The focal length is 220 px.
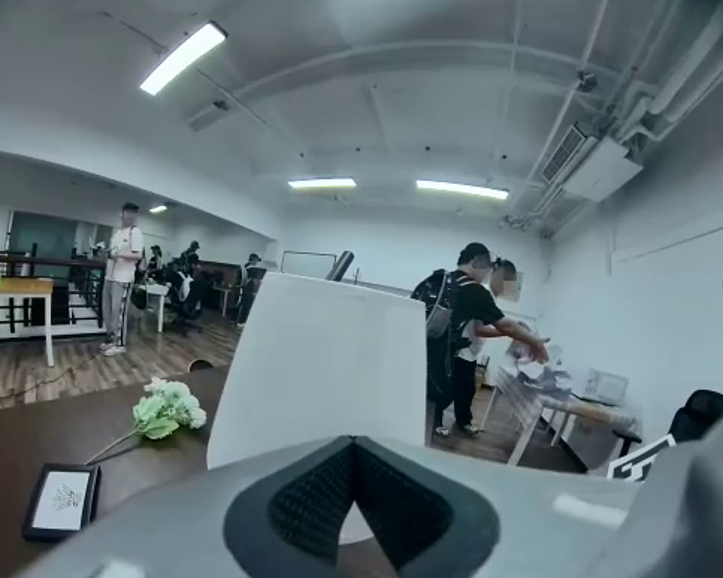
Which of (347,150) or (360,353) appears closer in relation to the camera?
(360,353)

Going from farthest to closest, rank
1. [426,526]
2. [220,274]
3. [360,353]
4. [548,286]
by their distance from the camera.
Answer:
[220,274]
[548,286]
[360,353]
[426,526]

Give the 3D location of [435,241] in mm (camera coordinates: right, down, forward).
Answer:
(1265, -840, 3814)

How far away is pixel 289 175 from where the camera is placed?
3969 mm

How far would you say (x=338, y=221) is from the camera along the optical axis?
4404mm

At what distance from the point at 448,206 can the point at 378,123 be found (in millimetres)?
1831

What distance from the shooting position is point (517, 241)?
11.271 feet

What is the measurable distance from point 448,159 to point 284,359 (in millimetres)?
3528

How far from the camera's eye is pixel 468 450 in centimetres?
152.4

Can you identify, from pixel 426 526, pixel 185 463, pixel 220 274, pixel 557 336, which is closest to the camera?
pixel 426 526

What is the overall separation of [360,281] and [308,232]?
154.9 centimetres

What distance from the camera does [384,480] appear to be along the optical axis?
0.229 ft

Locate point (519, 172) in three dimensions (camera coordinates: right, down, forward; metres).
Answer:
(2.085, -1.619, 2.590)

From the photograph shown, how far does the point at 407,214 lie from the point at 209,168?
11.260 ft

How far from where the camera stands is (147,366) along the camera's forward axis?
1666 millimetres

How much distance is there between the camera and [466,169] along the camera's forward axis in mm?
2940

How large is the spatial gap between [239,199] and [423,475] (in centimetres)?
464.2

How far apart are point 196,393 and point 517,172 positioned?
12.492 feet

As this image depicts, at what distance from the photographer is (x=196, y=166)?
2.900 m

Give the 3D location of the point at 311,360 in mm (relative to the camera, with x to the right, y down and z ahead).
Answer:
(-32, 46, 137)

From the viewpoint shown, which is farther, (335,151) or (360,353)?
(335,151)

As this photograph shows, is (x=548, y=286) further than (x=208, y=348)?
Yes

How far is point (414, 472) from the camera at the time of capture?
0.062 m
